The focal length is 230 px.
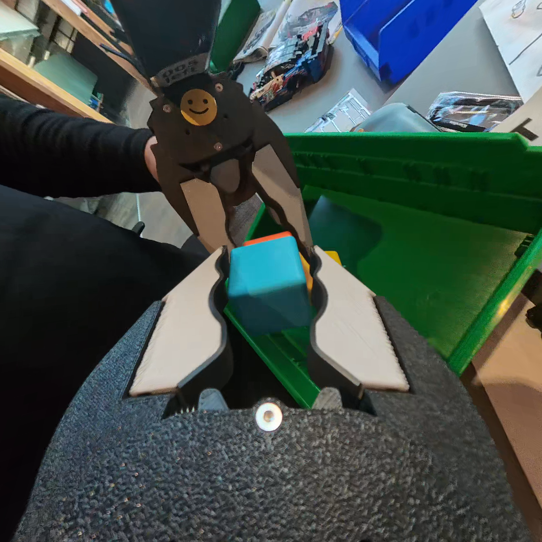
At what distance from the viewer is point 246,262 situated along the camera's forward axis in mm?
127

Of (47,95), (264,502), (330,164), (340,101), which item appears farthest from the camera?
(47,95)

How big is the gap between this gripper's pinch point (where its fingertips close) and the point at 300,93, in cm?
62.4

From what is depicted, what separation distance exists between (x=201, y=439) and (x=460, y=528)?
0.048 meters

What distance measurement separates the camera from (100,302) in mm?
234

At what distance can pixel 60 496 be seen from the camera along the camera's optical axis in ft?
0.141

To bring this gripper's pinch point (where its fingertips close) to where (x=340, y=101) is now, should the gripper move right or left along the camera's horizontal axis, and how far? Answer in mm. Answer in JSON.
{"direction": "right", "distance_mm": 150}

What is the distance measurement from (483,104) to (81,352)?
0.461 metres

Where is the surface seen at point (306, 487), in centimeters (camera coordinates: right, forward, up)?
(0.7, 4.2, -4.0)

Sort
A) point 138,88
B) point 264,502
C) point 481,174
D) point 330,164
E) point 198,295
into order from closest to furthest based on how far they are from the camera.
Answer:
point 264,502
point 198,295
point 481,174
point 330,164
point 138,88

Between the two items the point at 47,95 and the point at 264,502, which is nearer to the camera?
the point at 264,502

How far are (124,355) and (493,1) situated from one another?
47.4 cm

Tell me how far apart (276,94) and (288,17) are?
278 millimetres

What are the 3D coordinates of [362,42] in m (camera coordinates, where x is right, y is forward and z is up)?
(0.173, 0.427, 0.430)

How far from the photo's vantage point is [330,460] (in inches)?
1.77

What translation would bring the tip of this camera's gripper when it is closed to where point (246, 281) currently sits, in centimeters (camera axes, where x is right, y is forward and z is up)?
(-1.3, -3.3, -2.0)

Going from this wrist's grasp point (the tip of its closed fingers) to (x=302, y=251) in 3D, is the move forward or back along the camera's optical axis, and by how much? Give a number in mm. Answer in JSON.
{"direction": "forward", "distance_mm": 37}

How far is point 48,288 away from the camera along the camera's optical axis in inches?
8.23

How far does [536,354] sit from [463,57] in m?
0.332

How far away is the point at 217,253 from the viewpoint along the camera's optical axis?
0.123m

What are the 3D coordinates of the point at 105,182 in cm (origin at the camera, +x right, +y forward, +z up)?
(-21.6, 29.7, 11.5)

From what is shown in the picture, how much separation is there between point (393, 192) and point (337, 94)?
0.402 meters

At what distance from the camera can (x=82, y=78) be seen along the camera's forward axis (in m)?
4.627

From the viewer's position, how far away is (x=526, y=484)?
157mm

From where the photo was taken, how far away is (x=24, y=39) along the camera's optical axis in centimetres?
434.2

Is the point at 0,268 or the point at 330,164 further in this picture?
the point at 330,164

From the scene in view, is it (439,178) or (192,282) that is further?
(439,178)
